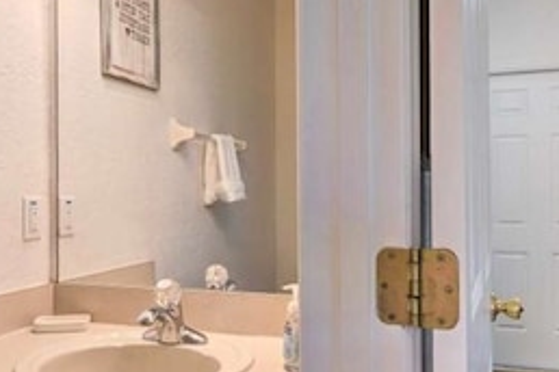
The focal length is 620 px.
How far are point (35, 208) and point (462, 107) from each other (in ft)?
4.08

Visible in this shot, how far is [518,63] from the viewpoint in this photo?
146 inches

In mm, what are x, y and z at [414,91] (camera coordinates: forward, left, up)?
(682, -146, 102)

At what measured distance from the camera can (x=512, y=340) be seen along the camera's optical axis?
3.74 meters

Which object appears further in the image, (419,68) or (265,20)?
(265,20)

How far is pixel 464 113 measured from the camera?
0.68 meters

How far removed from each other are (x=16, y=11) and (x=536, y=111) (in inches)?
121

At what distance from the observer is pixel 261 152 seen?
1.59 meters

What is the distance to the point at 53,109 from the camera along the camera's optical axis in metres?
1.64

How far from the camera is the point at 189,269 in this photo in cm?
162

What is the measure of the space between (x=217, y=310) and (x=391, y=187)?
94 cm

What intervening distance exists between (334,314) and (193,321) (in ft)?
2.98

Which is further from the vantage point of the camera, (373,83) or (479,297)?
(479,297)

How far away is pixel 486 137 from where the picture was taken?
1.12 m

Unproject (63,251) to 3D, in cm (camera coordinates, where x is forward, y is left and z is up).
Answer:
(165, 59, -18)

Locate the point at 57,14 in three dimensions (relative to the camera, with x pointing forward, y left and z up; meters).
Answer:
(1.65, 0.60, 0.46)

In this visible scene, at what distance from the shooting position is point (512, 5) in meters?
3.72

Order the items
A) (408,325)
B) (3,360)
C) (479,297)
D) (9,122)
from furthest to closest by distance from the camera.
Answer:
(9,122), (3,360), (479,297), (408,325)

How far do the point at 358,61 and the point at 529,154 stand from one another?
3356mm

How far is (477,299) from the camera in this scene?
834mm

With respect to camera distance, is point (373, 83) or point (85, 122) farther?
point (85, 122)

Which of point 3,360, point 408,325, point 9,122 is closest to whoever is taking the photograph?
point 408,325

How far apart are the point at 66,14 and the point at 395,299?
4.42 feet
